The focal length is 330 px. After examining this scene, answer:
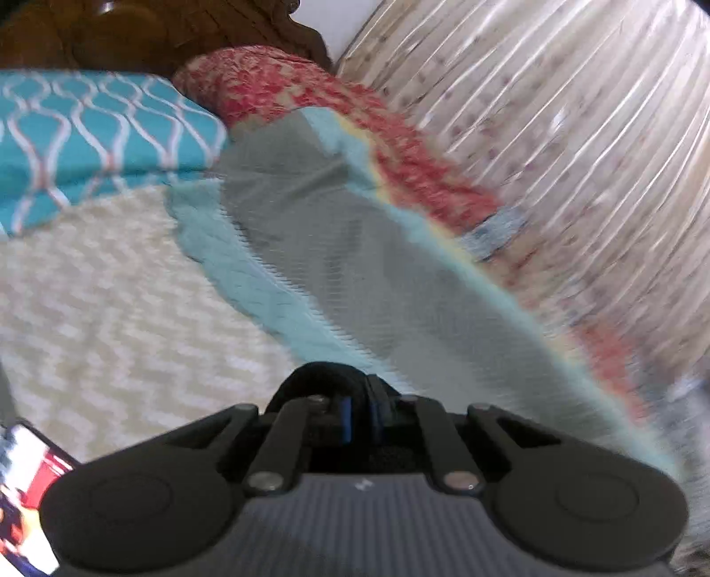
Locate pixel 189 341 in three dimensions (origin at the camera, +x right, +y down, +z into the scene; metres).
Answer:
(-0.163, 0.033, 0.279)

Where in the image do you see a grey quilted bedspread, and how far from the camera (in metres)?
(355, 275), 0.488 metres

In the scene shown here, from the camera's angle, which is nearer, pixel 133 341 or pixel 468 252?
pixel 133 341

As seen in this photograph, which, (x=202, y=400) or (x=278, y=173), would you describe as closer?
(x=202, y=400)

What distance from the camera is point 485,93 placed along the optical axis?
94.4 cm

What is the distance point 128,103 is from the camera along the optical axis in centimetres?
34.1

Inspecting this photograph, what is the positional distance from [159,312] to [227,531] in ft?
0.983

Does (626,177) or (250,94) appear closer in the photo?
(250,94)

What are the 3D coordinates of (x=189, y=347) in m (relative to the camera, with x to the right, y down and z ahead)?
(-0.159, 0.038, 0.273)

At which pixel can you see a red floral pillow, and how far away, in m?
[266,84], 0.498 m

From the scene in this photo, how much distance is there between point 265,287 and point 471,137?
0.979 meters

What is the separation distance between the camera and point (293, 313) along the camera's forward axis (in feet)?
1.275

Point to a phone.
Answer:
(26, 488)

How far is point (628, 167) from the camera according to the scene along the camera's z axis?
82.5 cm

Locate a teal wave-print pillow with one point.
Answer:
(97, 132)

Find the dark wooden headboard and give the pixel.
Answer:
[132,31]

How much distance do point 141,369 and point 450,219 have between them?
2.348ft

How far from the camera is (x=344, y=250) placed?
0.500m

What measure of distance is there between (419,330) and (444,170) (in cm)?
59.6

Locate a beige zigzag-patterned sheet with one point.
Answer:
[111,310]

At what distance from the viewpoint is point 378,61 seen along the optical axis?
1.011 meters

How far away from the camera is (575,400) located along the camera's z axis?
1.519 ft

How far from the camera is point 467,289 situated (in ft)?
1.712
